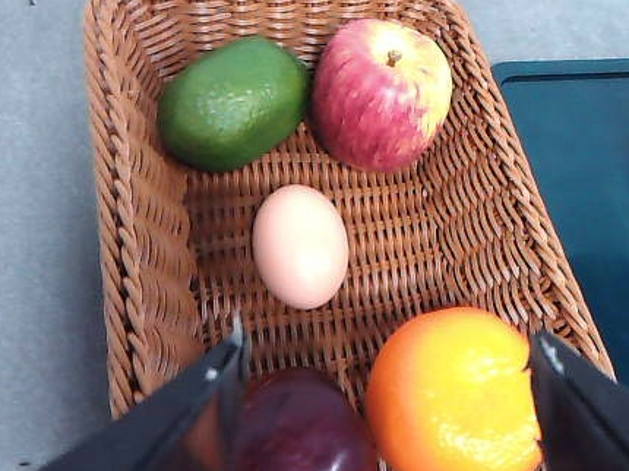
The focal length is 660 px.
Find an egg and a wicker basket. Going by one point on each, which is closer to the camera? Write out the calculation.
Egg: pixel (300, 247), depth ≈ 29.5 cm
Wicker basket: pixel (127, 224), depth ≈ 26.1 cm
Comparison: 26.1 < 29.5
Answer: wicker basket
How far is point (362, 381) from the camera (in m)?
0.314
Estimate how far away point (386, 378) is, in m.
0.269
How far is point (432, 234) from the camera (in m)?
0.362
